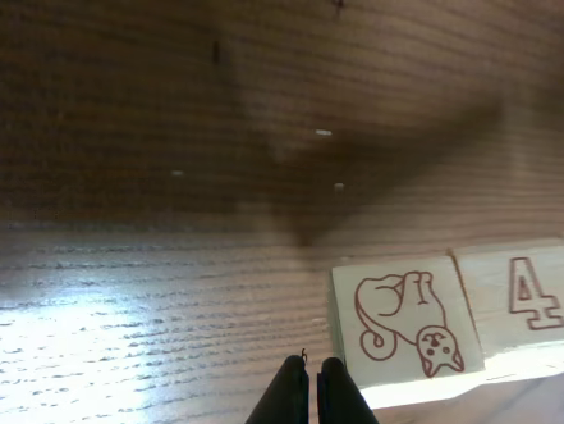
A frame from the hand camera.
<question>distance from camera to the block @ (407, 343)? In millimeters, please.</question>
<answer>86 mm.</answer>
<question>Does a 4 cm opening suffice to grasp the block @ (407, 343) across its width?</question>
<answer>Yes.</answer>
